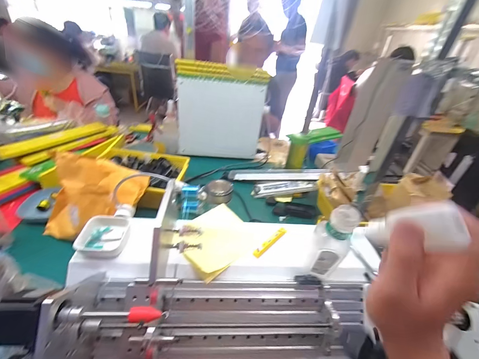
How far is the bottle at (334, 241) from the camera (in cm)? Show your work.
Endpoints: (345, 204), (318, 277)
True size: about 14.0 cm
Size in the image = sqrt((345 - 318)^2 + (277 - 204)^2) = 78 px
Focal length: about 230 px
Depth = focal length * true size / size in the image = 230 * 14.0 / 78 = 41.3 cm
